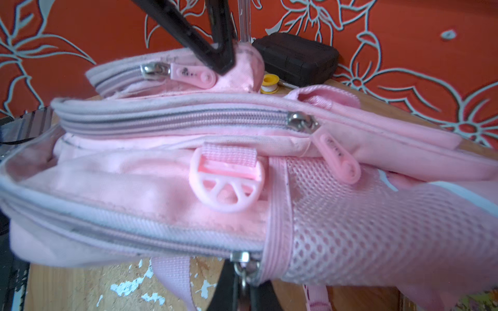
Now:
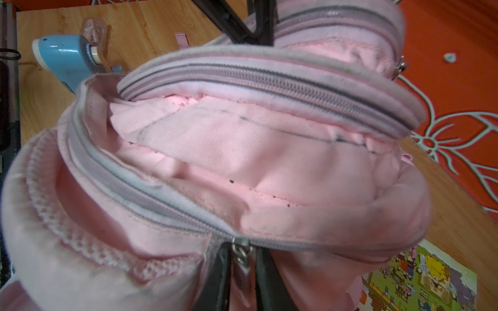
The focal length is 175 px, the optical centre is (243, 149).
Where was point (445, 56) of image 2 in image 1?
[442, 35]
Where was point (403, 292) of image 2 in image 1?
out of view
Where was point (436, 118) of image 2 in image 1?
[463, 98]
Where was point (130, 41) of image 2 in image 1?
hidden
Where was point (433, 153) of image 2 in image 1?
[480, 138]
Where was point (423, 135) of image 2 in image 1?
[456, 121]
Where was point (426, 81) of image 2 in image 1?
[432, 64]
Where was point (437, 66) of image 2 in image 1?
[438, 47]
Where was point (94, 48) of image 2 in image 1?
hidden
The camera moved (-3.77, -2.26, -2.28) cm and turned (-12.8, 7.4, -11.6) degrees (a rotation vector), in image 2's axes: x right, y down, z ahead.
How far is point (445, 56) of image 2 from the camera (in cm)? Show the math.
Same point in image 1: (442, 35)
Lens distortion: small, but non-square pixels can throw off triangulation
Depth ≈ 35.3 cm
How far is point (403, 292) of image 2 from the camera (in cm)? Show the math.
Same point in image 1: out of view, so can't triangulate
Depth ≈ 26.2 cm
